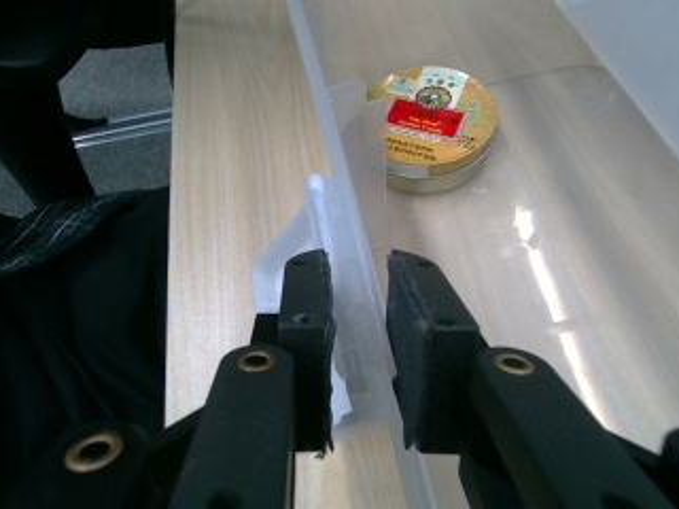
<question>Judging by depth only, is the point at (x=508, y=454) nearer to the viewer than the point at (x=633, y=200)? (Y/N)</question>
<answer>Y.</answer>
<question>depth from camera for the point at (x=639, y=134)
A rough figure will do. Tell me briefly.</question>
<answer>0.25 meters.</answer>
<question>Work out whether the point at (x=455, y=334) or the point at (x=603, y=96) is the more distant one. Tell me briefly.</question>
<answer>The point at (x=603, y=96) is the farther one.</answer>
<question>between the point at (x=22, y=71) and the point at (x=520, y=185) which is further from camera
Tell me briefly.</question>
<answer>Probably the point at (x=22, y=71).</answer>
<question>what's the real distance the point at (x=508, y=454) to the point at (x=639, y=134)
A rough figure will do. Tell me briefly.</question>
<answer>Roughly 0.25 meters in a straight line.</answer>
